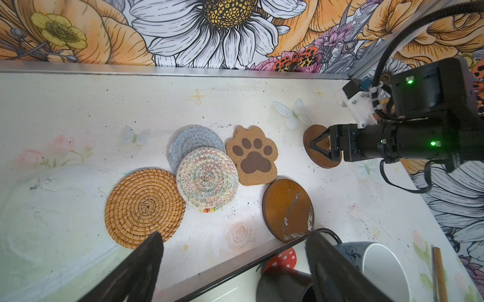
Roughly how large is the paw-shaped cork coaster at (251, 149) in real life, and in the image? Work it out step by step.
True size ≈ 11.3 cm
Edge pixels: (249, 129), (255, 184)
Size in pixels = √((255 - 249)² + (184 - 129)²) = 55 px
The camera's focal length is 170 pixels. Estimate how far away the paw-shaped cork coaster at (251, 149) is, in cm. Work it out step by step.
Depth = focal length · true size / size in pixels = 170 · 11.3 / 55 = 34.9 cm
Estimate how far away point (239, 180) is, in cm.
32.2
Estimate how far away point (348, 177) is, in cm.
42.3
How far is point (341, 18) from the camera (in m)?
0.425
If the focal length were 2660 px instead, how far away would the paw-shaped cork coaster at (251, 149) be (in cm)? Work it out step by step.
Depth = focal length · true size / size in pixels = 2660 · 11.3 / 55 = 546.5 cm
